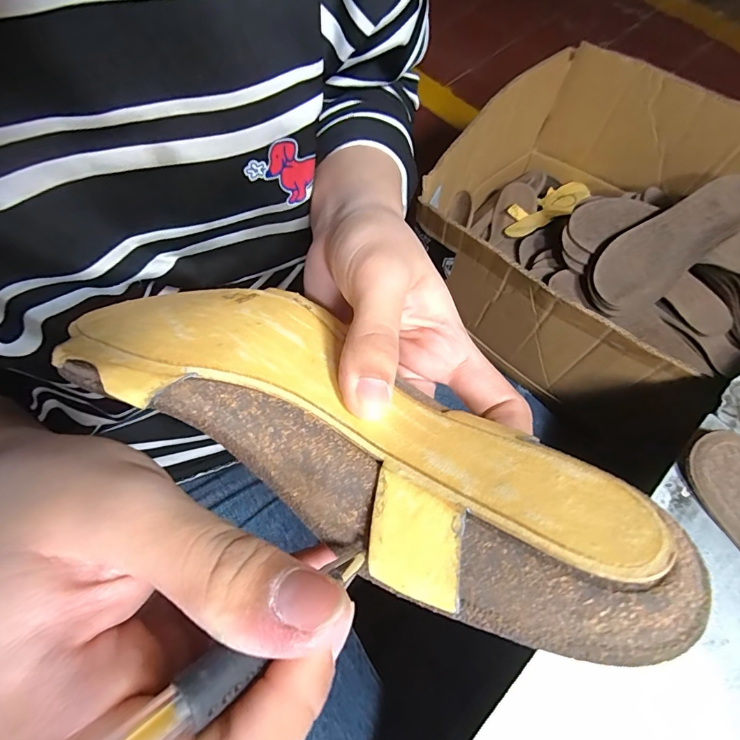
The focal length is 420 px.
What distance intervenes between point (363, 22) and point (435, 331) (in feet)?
0.59

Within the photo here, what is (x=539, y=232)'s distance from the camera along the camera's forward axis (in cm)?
67.4

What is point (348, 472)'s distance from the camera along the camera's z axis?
5.12 inches

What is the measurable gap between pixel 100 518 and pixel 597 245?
671 millimetres

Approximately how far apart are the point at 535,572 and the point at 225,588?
70 millimetres

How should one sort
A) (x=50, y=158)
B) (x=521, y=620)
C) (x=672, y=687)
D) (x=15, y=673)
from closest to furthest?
(x=15, y=673) → (x=521, y=620) → (x=50, y=158) → (x=672, y=687)

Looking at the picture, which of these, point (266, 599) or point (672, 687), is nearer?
point (266, 599)

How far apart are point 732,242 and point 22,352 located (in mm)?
792

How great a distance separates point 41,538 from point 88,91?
0.17 m

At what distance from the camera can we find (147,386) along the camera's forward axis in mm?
134

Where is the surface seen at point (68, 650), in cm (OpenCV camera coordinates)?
(-5.9, 5.5, 8.3)

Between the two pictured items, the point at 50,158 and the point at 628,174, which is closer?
the point at 50,158

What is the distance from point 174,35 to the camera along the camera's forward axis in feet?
0.55

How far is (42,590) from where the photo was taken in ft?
0.29

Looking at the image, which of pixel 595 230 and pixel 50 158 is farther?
pixel 595 230

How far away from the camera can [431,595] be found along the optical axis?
10.7cm

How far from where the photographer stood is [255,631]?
8.3 cm

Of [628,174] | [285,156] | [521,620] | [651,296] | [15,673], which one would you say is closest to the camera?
[15,673]

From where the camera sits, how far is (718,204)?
569 millimetres

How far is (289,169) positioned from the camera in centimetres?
23.0

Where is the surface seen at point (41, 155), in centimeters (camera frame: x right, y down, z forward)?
(-12.9, -8.5, 16.7)

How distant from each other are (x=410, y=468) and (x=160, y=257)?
7.28 inches

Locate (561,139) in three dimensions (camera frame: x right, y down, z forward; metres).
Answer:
(0.345, -0.414, 0.764)
